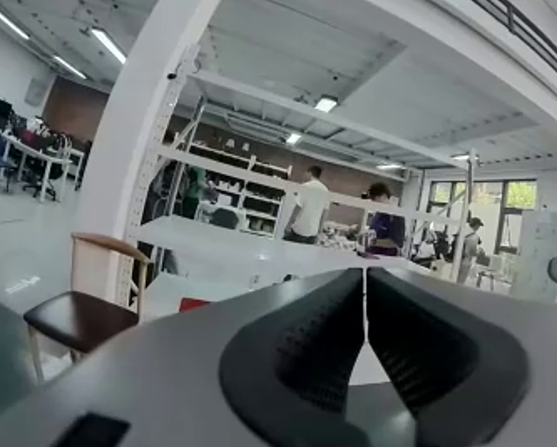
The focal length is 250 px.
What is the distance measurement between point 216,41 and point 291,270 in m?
2.793

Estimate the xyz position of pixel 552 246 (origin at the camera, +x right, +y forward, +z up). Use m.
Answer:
(3.946, 2.476, -0.703)

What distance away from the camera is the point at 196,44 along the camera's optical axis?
1.152 metres

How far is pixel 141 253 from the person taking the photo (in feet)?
3.724

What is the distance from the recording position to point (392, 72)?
2080 mm

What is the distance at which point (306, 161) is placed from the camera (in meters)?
5.421

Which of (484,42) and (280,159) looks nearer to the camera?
(484,42)

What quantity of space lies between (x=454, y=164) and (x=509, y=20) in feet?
6.725

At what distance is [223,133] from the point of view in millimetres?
5369

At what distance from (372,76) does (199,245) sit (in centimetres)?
211.2

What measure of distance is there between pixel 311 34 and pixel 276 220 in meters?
4.326

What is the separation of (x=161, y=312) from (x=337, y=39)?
249.1cm

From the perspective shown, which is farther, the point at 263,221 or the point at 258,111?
the point at 263,221

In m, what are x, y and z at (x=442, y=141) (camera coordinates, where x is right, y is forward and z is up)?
(2.597, 3.325, 1.230)

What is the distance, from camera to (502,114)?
205.8cm

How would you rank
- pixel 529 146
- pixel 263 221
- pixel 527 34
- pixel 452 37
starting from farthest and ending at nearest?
pixel 263 221, pixel 529 146, pixel 527 34, pixel 452 37

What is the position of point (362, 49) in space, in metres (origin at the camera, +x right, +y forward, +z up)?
(0.720, 1.931, 1.644)

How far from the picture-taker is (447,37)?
112.3cm

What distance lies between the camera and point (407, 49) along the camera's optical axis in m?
1.471

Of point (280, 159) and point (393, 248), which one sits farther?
point (280, 159)

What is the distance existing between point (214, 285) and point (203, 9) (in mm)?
1774

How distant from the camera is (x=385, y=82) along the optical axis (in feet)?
7.696

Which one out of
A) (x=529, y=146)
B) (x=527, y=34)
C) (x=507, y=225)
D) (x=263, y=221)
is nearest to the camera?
(x=527, y=34)
